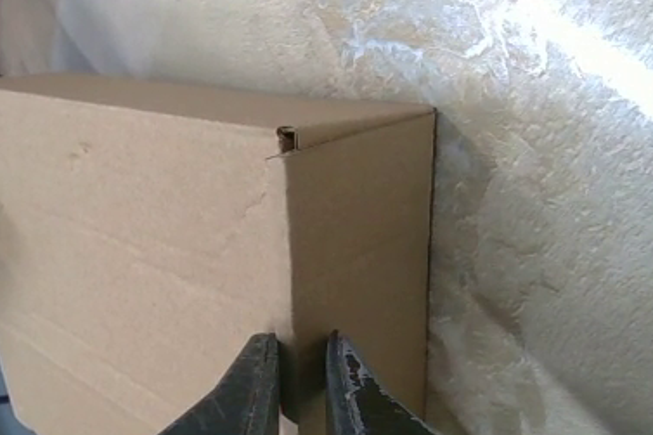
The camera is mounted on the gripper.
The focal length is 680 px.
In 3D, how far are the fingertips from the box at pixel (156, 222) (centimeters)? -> Close to 4.7 centimeters.
